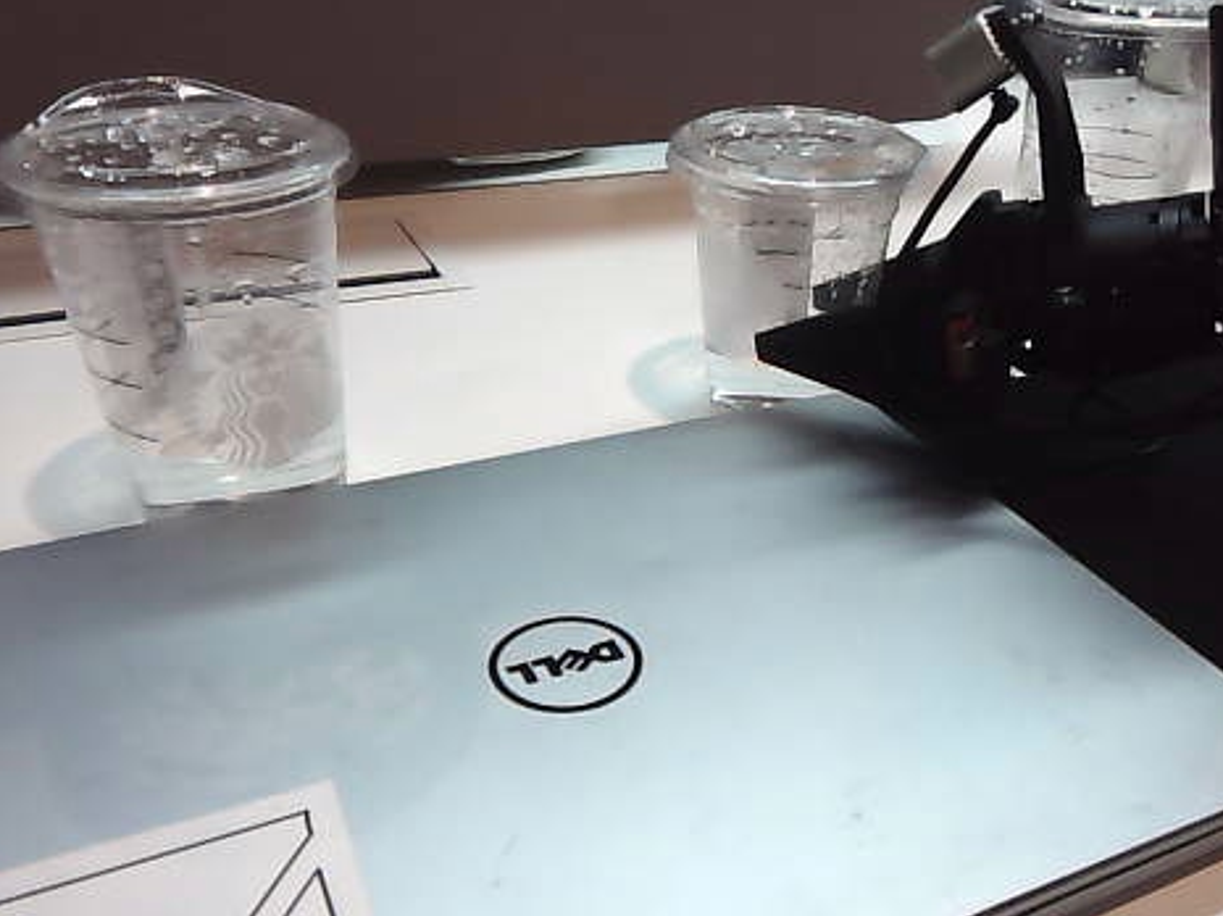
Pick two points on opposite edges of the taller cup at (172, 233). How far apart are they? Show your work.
Physical size ≈ 12.9 cm
Opposite edges: (172, 80), (172, 504)
Apparent size = 504 − 80 = 424 px
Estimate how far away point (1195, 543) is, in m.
0.410
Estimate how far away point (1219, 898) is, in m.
0.284
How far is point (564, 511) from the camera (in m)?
0.381
